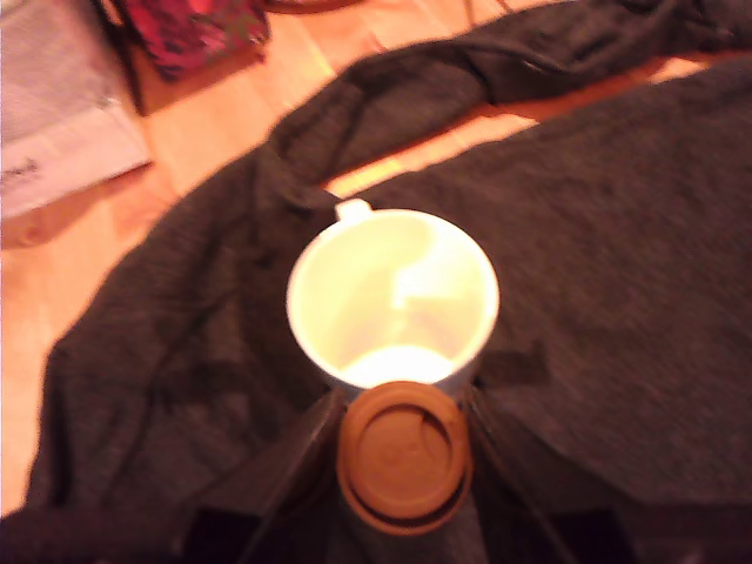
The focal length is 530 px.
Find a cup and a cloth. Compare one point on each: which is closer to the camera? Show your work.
Cup: at (393, 290), depth ≈ 26.1 cm
Cloth: at (606, 214), depth ≈ 31.0 cm
Depths: 26.1 < 31.0
Closer: cup
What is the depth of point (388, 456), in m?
0.101
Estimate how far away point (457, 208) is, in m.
0.321
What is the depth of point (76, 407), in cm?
26.1
